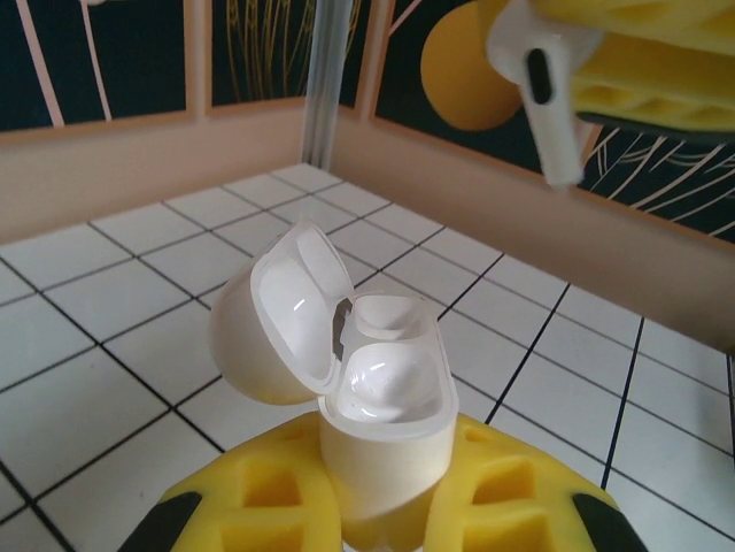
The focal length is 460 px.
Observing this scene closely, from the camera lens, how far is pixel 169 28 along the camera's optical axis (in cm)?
53.9

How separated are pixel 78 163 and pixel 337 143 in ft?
1.464

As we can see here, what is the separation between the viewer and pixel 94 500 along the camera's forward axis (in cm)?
28.4

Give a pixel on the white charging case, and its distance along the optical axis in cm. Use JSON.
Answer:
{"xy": [385, 403], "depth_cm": 7.1}

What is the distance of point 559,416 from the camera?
1.370 feet

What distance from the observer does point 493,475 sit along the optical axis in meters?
0.070

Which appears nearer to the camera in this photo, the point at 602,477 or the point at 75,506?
the point at 75,506

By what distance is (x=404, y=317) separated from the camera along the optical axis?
10.5 centimetres

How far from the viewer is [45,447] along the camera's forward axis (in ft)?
1.003

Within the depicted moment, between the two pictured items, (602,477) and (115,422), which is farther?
(602,477)

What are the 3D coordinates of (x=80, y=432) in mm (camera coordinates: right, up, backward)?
(-202, -110, -320)

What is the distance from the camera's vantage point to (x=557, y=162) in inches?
2.86

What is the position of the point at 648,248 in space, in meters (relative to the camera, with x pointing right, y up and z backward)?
(0.393, 0.041, -0.626)

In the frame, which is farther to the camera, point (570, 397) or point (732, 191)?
point (732, 191)

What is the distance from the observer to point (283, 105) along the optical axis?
0.759 meters

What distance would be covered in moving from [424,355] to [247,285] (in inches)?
1.37

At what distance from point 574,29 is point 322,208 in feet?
2.090

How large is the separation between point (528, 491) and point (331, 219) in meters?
0.615
